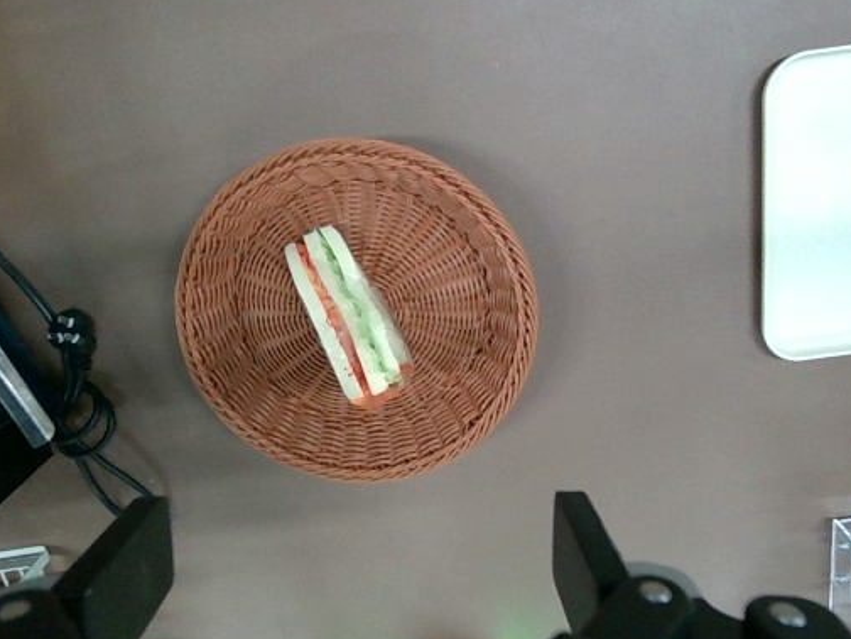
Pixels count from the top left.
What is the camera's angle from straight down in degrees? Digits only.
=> 20
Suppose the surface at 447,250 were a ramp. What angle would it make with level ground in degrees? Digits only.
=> 2
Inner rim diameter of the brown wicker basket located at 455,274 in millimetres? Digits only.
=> 276
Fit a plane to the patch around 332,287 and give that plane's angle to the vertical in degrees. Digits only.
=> 48
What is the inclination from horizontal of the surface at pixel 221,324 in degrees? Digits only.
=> 60
